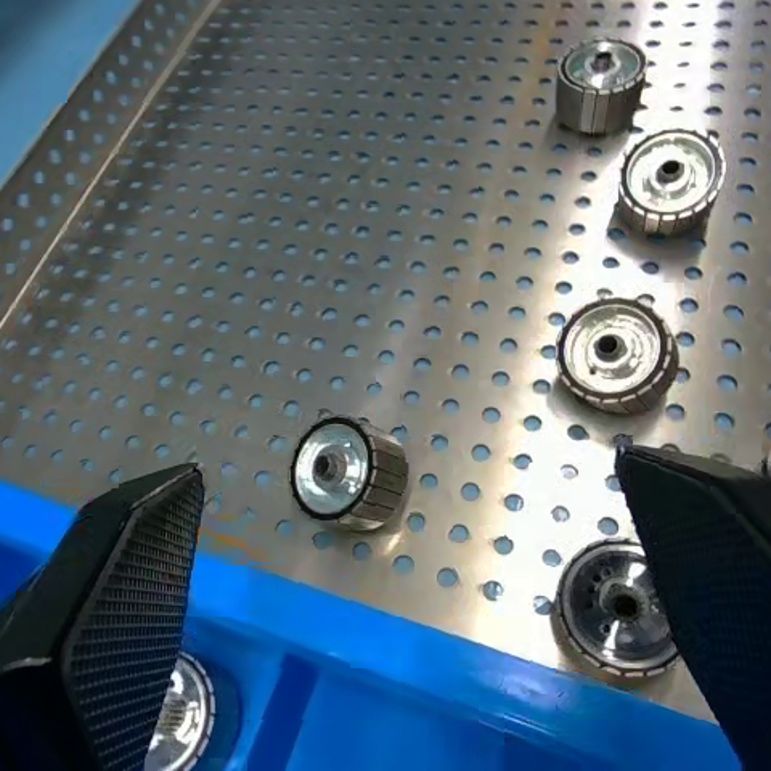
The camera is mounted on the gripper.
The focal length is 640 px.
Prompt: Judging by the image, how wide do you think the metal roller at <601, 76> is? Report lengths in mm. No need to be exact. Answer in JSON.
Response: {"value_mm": 37}

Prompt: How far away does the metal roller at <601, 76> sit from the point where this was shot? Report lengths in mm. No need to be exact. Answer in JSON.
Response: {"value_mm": 294}

